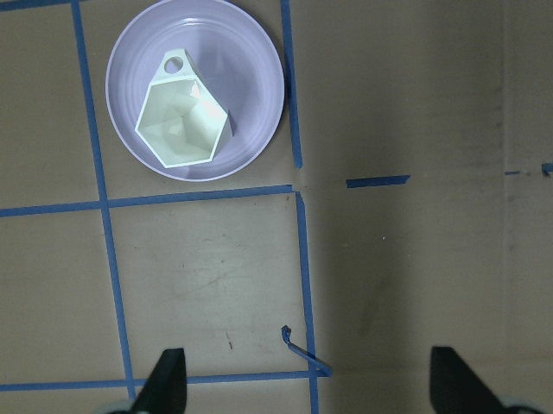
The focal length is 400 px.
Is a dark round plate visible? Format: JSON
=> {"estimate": false}
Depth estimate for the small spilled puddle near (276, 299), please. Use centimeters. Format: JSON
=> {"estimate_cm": null}
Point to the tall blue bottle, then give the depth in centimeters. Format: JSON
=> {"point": null, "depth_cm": null}
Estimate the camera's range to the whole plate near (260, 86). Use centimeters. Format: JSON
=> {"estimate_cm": 45.3}
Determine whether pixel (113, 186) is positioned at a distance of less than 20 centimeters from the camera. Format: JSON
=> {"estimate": false}
